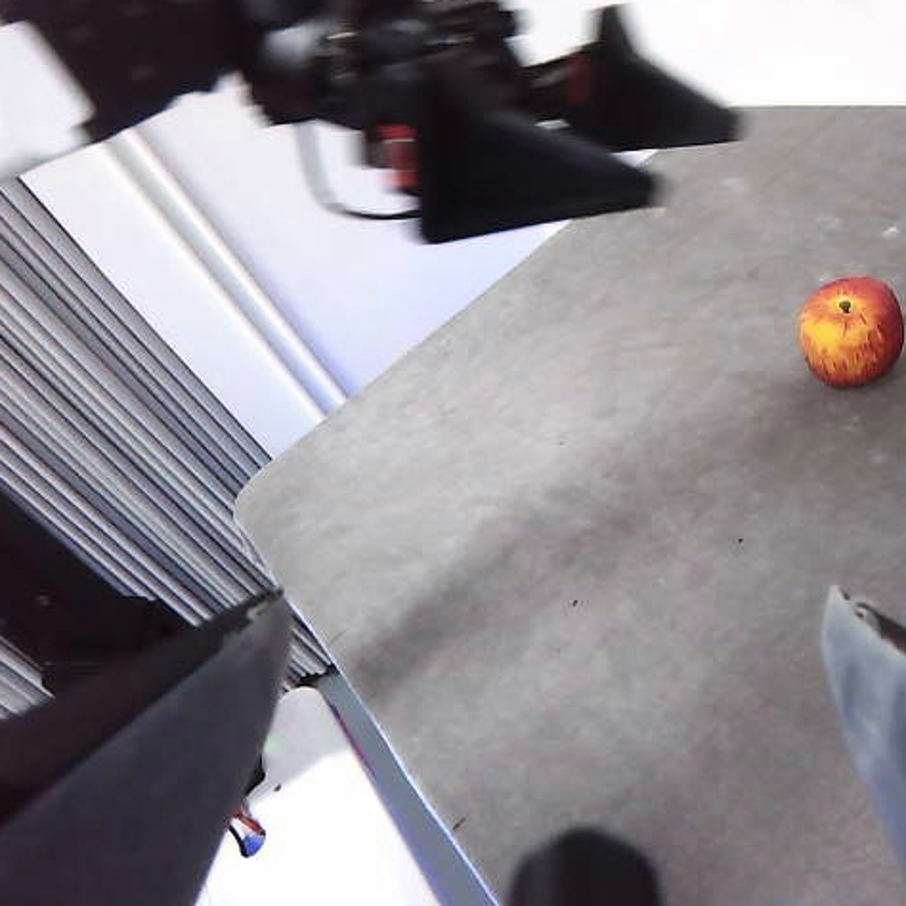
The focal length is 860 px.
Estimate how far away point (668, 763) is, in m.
0.48
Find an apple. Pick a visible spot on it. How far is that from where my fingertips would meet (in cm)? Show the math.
Where the fingertips would meet: at (574, 610), depth ≈ 13.4 cm
Apple: at (851, 323), depth ≈ 57.7 cm
Forward = object depth - fingertip depth = 57.7 - 13.4 = 44.3 cm
Right of the fingertips ≈ 18.5 cm
Down from the fingertips ≈ -10.6 cm
Straight-line distance = sqrt(forward^2 + right^2 + down^2) = sqrt(44.3^2 + 18.5^2 + (-10.6)^2) = 49.2 cm
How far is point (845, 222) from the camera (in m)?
0.77
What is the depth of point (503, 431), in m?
0.78
